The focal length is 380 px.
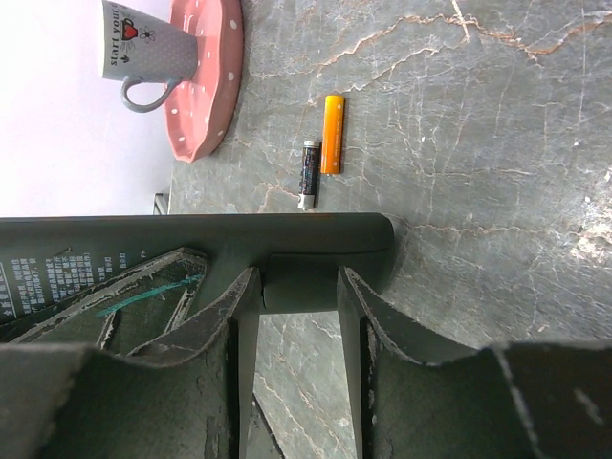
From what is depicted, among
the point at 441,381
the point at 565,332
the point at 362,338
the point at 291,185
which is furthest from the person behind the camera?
the point at 291,185

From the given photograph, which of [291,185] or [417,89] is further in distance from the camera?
[291,185]

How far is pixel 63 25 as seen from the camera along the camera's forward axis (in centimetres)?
43.2

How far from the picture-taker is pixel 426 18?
0.161 meters

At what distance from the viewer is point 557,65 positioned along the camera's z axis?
119 millimetres

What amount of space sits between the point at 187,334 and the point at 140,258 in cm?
5.7

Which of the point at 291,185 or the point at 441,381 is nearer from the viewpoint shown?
the point at 441,381

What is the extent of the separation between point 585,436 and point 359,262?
12.6cm

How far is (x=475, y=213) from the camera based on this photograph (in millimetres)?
145

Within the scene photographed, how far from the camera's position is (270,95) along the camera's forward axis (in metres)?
0.279

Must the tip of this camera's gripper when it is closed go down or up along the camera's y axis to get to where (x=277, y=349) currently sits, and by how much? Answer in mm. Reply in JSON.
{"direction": "down", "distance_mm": 72}

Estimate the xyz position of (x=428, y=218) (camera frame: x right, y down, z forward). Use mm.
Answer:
(54, -5, 163)

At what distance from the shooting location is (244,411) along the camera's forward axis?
10.4 cm

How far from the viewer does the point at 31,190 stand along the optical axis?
1.644ft

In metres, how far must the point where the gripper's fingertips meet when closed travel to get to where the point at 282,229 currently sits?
0.020

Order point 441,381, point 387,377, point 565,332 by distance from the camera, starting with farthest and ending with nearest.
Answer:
point 565,332 → point 387,377 → point 441,381

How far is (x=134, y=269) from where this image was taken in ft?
0.421

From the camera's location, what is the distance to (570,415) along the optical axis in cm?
3.0

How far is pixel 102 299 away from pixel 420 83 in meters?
0.154

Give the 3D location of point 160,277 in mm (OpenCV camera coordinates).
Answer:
(-50, 17, 130)

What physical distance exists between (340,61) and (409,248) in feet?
0.370

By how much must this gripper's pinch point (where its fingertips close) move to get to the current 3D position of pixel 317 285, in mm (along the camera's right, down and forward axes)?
(8, 4, 2)

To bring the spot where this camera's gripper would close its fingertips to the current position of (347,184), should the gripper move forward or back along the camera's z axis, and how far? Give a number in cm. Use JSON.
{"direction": "forward", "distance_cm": 5.9}

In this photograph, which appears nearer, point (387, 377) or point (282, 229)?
point (387, 377)

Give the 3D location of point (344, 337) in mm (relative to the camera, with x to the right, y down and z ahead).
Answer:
(14, 37, 129)

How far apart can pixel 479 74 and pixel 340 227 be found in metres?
0.079

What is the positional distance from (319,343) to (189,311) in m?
0.120
